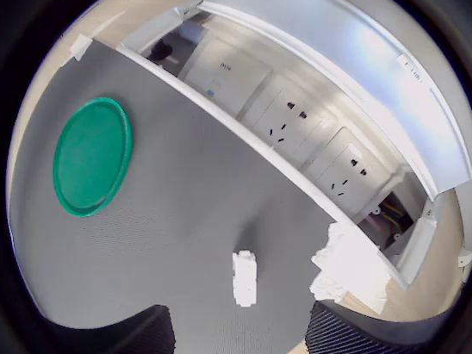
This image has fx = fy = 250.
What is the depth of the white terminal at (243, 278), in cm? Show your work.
Real size: about 1.2 cm
Edges: (232, 278), (256, 278)
Size in pixels = 256 - 232 = 24 px
Distance from the camera = focal length * real size / size in pixels = 250 * 1.2 / 24 = 12.5 cm
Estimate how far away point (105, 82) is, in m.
0.138
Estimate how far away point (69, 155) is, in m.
0.126
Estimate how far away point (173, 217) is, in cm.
13.2
